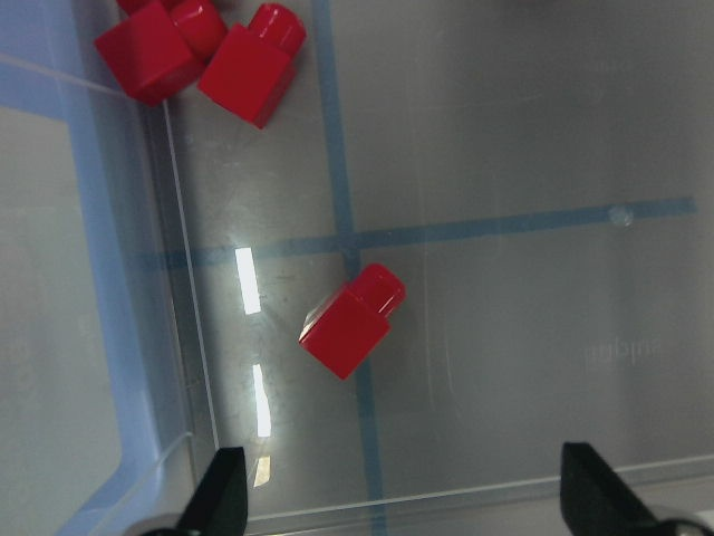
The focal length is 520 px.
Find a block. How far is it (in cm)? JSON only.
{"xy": [351, 324], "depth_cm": 25.9}
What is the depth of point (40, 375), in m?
0.18
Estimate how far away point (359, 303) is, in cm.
25.9
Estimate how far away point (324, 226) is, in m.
0.29
